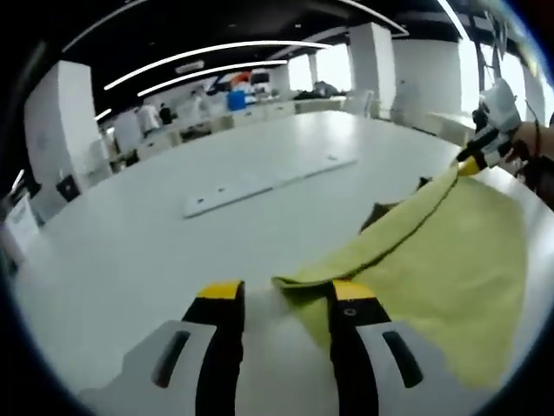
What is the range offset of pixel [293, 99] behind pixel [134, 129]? 2.6 feet
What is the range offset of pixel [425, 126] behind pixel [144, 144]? 4.8 feet
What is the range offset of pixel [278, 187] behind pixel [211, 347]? 0.7 feet
